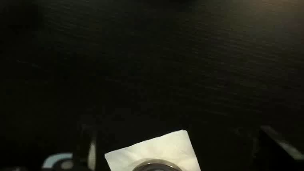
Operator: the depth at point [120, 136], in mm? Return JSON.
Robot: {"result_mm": 559}
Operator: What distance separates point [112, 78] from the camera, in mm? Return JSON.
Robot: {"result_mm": 537}
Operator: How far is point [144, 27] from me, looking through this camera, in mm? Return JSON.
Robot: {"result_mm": 515}
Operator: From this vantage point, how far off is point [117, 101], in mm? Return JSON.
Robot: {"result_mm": 545}
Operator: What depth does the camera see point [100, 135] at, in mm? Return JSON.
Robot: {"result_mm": 562}
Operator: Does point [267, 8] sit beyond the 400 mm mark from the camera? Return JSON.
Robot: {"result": true}
